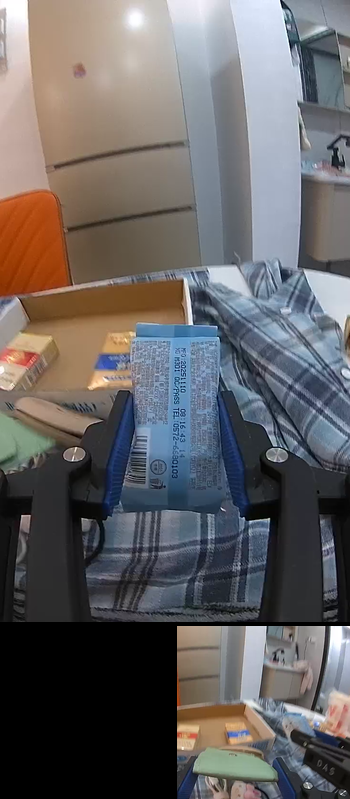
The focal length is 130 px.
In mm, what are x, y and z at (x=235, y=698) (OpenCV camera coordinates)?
(-305, -160, 1446)

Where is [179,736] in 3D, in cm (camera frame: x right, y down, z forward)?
(-18.3, 5.0, 24.4)

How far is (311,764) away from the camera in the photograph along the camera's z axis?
113mm

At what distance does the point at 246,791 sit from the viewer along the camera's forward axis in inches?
6.68

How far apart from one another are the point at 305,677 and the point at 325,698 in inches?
28.66

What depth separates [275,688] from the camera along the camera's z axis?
158.1cm

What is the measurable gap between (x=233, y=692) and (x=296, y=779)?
4.833 feet

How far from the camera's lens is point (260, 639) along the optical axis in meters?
1.203

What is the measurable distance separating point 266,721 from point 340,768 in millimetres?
310

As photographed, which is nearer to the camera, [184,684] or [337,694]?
[337,694]

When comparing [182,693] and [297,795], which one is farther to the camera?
[182,693]

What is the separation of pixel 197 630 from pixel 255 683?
2.622 ft

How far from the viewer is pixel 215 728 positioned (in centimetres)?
33.7

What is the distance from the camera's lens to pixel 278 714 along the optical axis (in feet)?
1.508

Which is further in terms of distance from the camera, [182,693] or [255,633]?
[255,633]

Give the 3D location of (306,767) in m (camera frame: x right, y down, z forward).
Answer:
(0.101, 0.118, 0.268)

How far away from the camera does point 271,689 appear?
5.100 ft

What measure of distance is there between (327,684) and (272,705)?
126.99 inches

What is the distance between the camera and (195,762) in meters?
0.090

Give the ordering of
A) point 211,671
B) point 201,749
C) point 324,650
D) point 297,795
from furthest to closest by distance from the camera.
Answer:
1. point 324,650
2. point 211,671
3. point 201,749
4. point 297,795

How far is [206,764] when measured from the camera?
0.092 m

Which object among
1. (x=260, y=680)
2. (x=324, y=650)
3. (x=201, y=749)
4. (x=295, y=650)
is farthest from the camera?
(x=295, y=650)

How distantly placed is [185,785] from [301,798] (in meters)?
0.075
